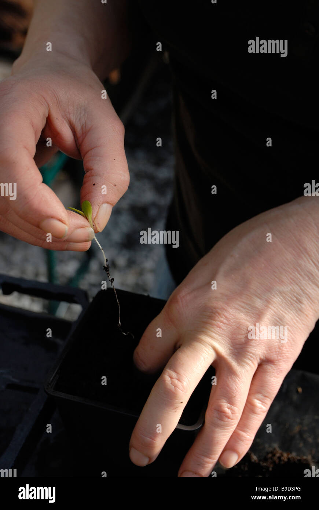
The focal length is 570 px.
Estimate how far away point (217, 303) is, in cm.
29.8
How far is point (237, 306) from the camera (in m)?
0.298
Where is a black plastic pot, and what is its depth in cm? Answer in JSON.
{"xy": [121, 390], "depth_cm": 30.2}
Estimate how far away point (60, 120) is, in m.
0.310
